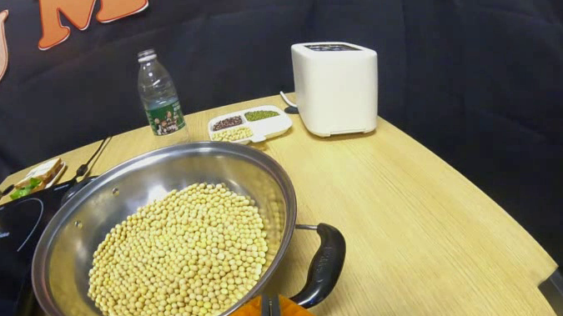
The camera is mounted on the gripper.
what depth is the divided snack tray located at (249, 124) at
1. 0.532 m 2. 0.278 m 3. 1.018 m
1.
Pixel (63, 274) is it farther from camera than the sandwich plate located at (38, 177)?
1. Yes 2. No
2.
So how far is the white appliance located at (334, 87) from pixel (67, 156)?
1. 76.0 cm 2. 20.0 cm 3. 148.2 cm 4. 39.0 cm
1.
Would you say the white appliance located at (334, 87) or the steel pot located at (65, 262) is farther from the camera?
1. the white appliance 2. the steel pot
1.
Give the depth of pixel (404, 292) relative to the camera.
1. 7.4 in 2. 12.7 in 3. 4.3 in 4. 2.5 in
1.
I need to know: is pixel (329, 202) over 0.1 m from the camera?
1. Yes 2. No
1.
